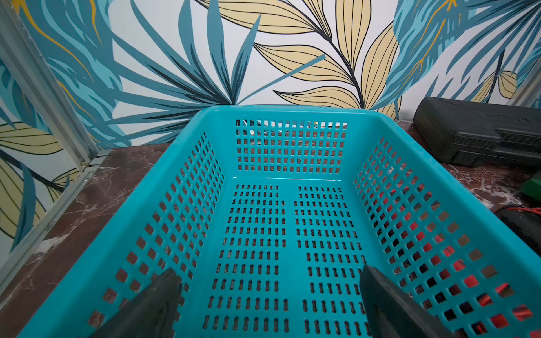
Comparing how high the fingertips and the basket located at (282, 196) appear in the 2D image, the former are lower.
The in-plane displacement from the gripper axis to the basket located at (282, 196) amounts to 19 mm right and 77 mm down.
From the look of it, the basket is 287 mm from the camera.
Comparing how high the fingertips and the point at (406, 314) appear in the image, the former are higher.
